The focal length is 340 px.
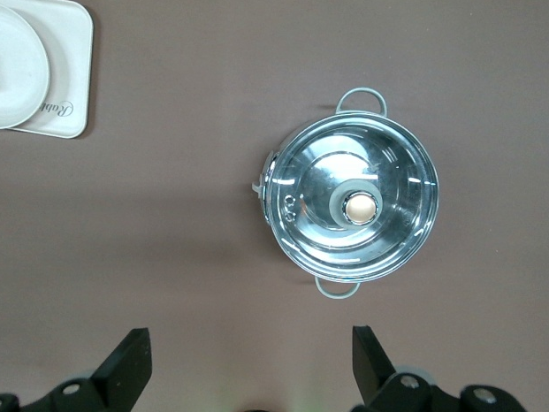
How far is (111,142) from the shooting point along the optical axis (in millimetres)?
597

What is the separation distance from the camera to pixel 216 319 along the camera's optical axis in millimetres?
652

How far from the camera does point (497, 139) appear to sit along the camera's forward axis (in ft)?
1.93

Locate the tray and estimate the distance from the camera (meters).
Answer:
[67, 84], 0.576 meters

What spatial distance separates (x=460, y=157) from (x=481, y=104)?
0.09 metres

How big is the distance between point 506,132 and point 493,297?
30.5 centimetres

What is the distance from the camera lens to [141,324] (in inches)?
25.81

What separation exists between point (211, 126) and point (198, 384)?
19.75 inches

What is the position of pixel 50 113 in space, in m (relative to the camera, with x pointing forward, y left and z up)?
(0.584, 0.385, 0.159)

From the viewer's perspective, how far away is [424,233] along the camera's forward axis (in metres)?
0.49

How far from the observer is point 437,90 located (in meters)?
0.58

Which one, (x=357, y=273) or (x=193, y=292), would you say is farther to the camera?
(x=193, y=292)

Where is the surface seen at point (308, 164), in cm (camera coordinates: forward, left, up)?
(56.1, -5.6, 6.9)

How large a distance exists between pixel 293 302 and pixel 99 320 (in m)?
0.38

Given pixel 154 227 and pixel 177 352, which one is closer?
pixel 154 227

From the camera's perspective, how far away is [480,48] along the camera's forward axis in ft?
1.85

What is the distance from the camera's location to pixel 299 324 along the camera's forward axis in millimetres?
652

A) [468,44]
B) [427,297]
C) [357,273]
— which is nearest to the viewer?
[357,273]
